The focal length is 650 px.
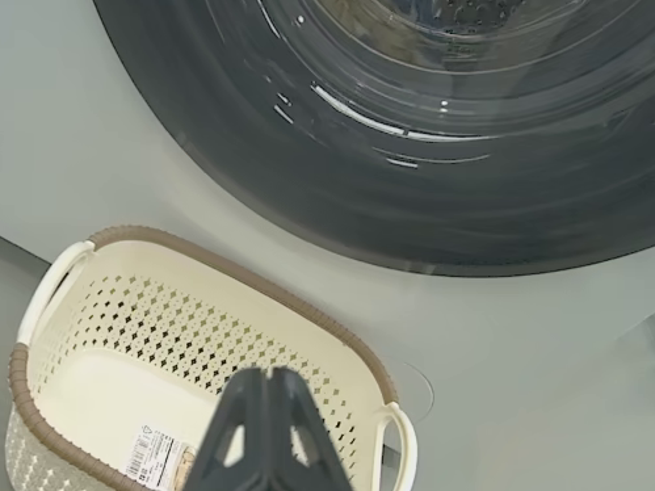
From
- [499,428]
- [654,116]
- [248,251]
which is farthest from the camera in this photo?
[499,428]

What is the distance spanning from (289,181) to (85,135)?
17.3 centimetres

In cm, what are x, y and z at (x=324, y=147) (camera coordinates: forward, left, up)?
(43.5, 0.2, 6.5)

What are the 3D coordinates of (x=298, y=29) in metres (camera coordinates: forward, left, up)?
(0.439, 0.020, 0.144)

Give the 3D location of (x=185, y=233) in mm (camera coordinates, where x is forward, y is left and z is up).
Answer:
(531, 119, 10)

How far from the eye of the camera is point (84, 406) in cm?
52.3

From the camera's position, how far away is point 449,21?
17.59 inches

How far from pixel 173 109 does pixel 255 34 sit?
0.07 metres

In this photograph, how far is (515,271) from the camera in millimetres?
456

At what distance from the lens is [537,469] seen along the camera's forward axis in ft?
2.65

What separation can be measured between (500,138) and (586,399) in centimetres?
67.3

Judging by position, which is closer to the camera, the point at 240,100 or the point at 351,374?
the point at 240,100

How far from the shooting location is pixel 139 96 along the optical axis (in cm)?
43.0

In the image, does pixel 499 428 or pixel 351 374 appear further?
pixel 499 428

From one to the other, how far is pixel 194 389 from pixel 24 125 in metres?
0.28

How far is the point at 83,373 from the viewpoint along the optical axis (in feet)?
1.78

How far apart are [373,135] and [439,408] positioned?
0.29m

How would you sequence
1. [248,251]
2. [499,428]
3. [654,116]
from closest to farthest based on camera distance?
1. [654,116]
2. [248,251]
3. [499,428]

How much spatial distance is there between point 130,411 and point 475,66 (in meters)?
0.39

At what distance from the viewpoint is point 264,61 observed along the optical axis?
0.42 m

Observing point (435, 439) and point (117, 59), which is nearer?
point (117, 59)

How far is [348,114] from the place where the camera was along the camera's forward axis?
44.3 cm

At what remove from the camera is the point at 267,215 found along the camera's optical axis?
1.534ft
